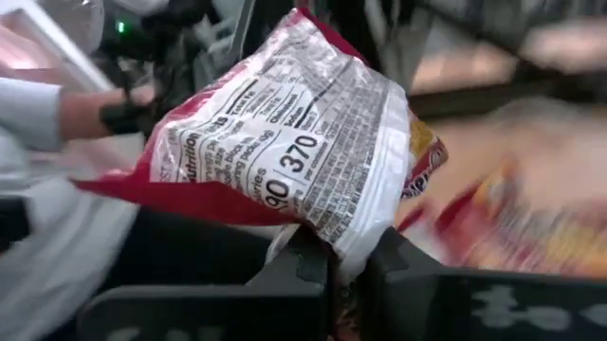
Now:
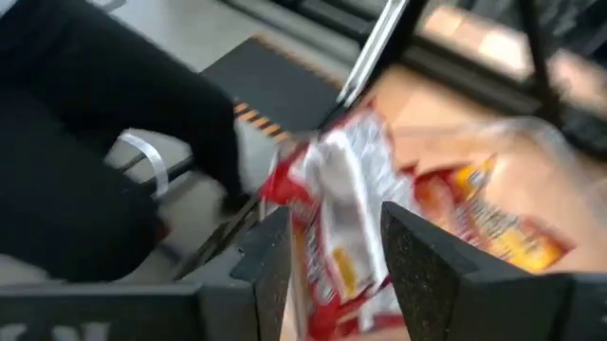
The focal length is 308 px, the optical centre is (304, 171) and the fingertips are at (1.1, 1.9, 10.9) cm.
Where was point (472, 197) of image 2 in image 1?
[500, 209]
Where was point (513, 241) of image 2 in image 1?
[571, 238]
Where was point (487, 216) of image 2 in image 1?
[523, 222]
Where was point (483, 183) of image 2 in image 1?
[509, 189]
